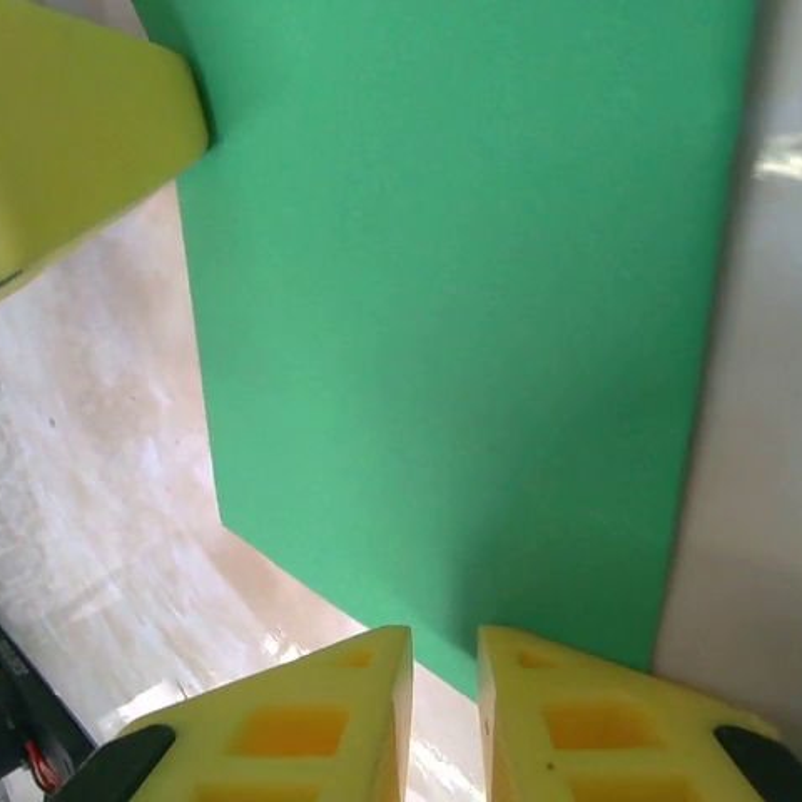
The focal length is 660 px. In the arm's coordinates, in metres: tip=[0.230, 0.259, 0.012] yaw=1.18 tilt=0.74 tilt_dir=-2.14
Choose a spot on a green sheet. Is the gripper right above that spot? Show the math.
Green sheet: pixel (455, 204)
Going straight down, the gripper lands at: (463, 644)
Gap right in the picture ≈ 0.000 m
Gap up in the picture ≈ 0.061 m
Picture right, in the arm's axes = (cos(yaw), sin(yaw)) = (cos(1.18), sin(1.18)) = (0.381, 0.925)
Picture up, in the arm's axes = (-sin(yaw), cos(yaw)) = (-0.925, 0.381)
Move = gap right · picture right + gap up · picture up = 0.000 · (0.381, 0.925) + 0.061 · (-0.925, 0.381) = (-0.056, 0.023) m
Target = tip + move = (0.230, 0.259) + (-0.056, 0.023) = (0.174, 0.282) m
Distance to move = √((-0.056)² + 0.023²) = 0.061 m
Lined up (within 0.02 m)? 0.061 ≥ 0.02, so no
